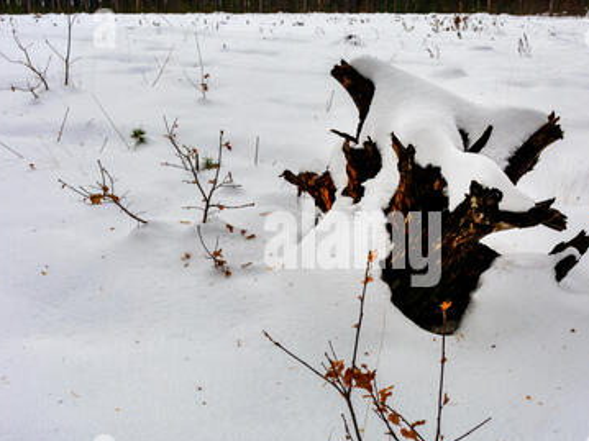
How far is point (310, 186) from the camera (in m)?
2.258
